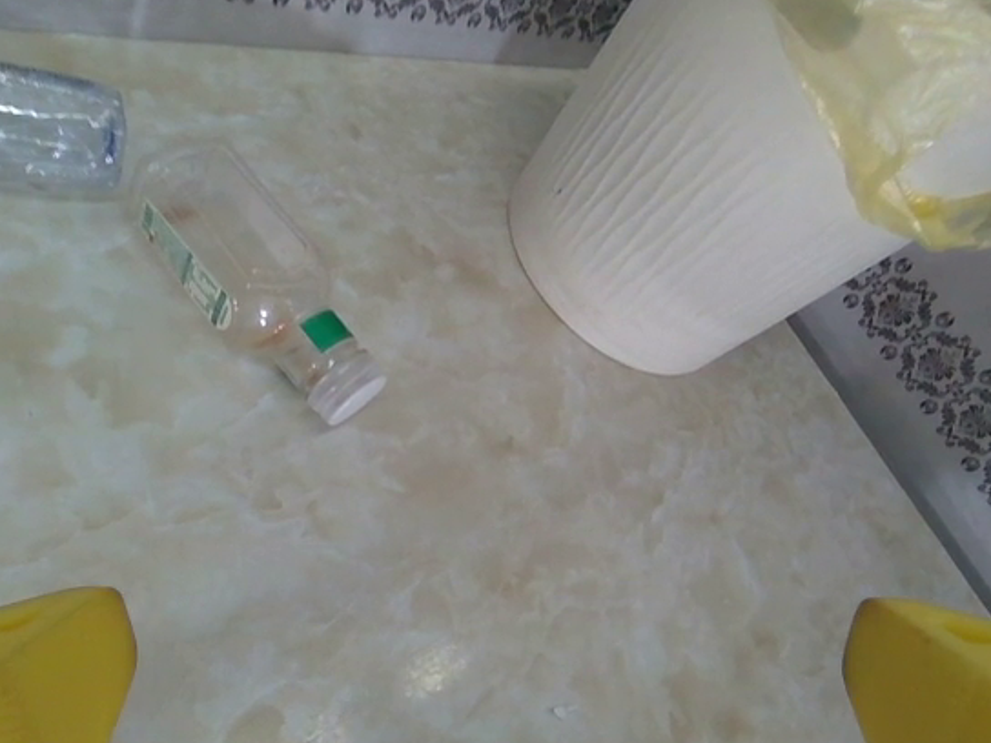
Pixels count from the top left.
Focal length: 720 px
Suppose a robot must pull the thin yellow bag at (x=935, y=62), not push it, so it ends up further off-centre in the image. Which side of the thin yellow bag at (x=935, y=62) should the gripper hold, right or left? right
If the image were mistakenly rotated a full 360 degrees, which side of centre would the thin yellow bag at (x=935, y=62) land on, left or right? right
